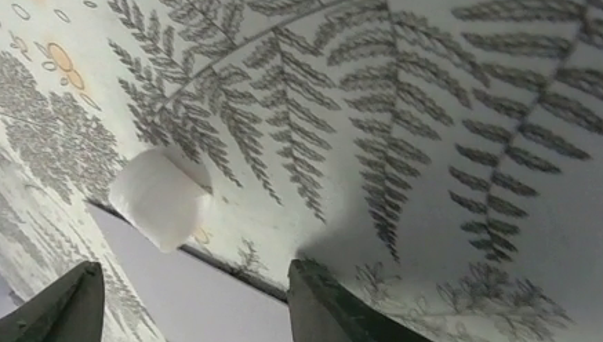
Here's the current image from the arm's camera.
* **further back: the spot at (46,105) or the spot at (159,90):** The spot at (46,105)
* **the spot at (268,295) depth:** 170 mm
* **farther from lens, the spot at (100,17) or the spot at (51,148):** The spot at (51,148)
* **Distance (the spot at (95,323), the spot at (268,295)):** 53 mm
* **the spot at (213,88) camera depth:** 128 mm
* **the spot at (95,323) camera distance:** 132 mm
* **measured distance the spot at (159,90) to the spot at (213,88):** 22 mm
